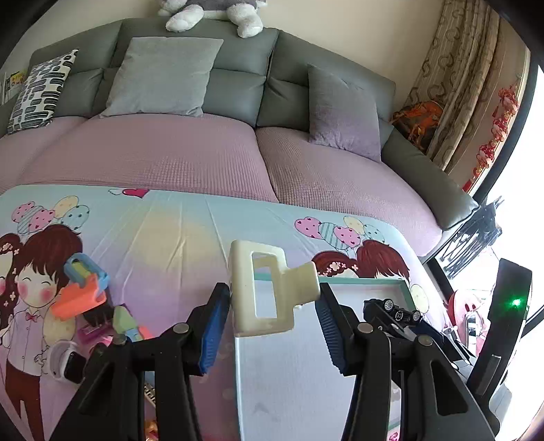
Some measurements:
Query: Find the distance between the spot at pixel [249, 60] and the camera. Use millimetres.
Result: 758 millimetres
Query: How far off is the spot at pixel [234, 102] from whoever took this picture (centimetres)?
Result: 78.4 centimetres
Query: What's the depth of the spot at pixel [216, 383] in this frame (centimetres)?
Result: 17.0 centimetres
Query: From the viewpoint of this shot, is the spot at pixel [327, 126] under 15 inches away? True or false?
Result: false
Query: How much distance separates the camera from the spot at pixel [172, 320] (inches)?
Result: 8.1 inches
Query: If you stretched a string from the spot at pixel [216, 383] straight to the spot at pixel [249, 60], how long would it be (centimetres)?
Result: 107.7 centimetres
